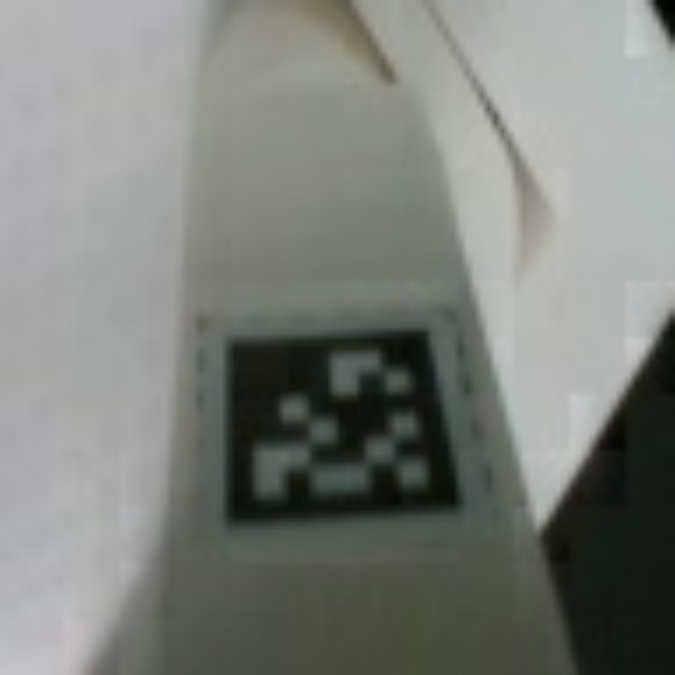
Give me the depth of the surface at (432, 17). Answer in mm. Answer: 157 millimetres
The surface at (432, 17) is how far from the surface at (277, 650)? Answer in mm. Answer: 88 millimetres
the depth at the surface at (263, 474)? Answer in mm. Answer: 91 millimetres
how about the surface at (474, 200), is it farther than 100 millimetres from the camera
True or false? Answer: true
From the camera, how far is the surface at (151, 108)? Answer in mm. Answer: 181 millimetres
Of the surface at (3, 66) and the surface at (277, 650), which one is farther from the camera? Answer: the surface at (3, 66)
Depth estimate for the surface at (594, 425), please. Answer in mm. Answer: 174 millimetres
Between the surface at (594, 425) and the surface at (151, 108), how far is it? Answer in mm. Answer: 76 millimetres
